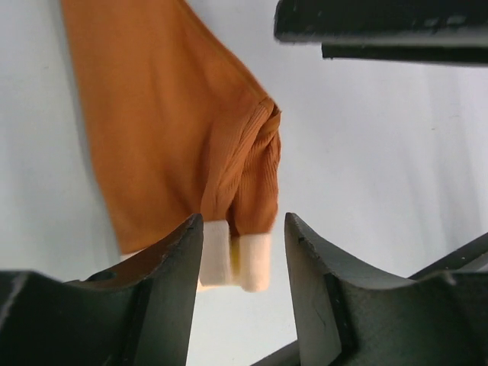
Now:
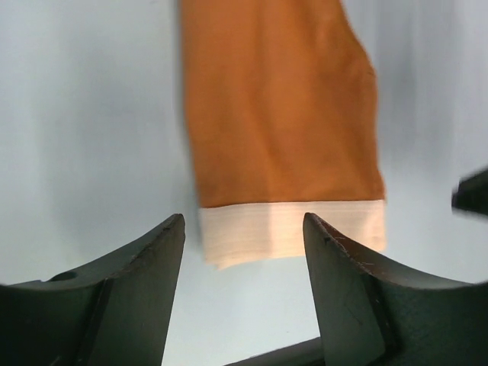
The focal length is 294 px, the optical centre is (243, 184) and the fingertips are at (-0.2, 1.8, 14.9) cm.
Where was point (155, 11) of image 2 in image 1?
[52, 75]
